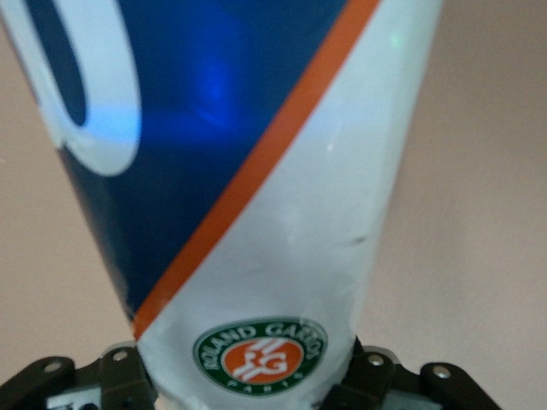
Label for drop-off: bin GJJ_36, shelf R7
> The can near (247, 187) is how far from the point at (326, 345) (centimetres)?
Around 4.9 cm.
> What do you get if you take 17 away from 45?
Taking 17 away from 45 leaves 28.
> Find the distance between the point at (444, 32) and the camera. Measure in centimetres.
Around 14.7 cm.
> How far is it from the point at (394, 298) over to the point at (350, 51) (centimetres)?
Around 15.2 cm.
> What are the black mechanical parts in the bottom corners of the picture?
Parts of the gripper
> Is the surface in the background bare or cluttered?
Bare
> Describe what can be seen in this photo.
A glossy blue and white object with an orange diagonal stripe fills much of the view and narrows towards the bottom. It carries a green and orange oval Roland Garros Paris logo. Black gripper parts show at the lower left and right, against a plain beige background.
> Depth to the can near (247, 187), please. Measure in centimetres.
Around 8.5 cm.
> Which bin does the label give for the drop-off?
GJJ_36
